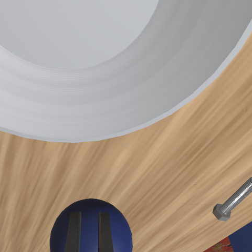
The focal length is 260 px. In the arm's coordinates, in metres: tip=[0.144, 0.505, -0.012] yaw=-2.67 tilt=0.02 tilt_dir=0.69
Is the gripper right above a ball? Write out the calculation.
Ball: pixel (91, 227)
Spot straight below the gripper: (92, 128)
Offset right in the picture ≈ 0.001 m
Offset up in the picture ≈ -0.060 m
Picture right, in the arm's axes = (cos(yaw), sin(yaw)) = (cos(-2.67), sin(-2.67)) = (-0.891, -0.454)
Picture up, in the arm's axes = (-sin(yaw), cos(yaw)) = (0.454, -0.891)
Move = offset right · picture right + offset up · picture up = 0.001 · (-0.891, -0.454) + (-0.060) · (0.454, -0.891) = (-0.028, 0.053) m
Target = tip + move = (0.144, 0.505) + (-0.028, 0.053) = (0.116, 0.558) m
Distance to move = √((-0.028)² + 0.053²) = 0.060 m
Lined up (within 0.02 m)? 0.060 ≥ 0.02, so no
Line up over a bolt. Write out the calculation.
Bolt: pixel (234, 199)
Spot straight below the gripper: (92, 128)
Offset right in the picture ≈ 0.116 m
Offset up in the picture ≈ -0.065 m
Picture right, in the arm's axes = (cos(yaw), sin(yaw)) = (cos(-2.67), sin(-2.67)) = (-0.891, -0.454)
Picture up, in the arm's axes = (-sin(yaw), cos(yaw)) = (0.454, -0.891)
Move = offset right · picture right + offset up · picture up = 0.116 · (-0.891, -0.454) + (-0.065) · (0.454, -0.891) = (-0.133, 0.005) m
Target = tip + move = (0.144, 0.505) + (-0.133, 0.005) = (0.011, 0.510) m
Distance to move = √((-0.133)² + 0.005²) = 0.133 m
Already lined up (within 0.02 m)? 0.133 ≥ 0.02, so no
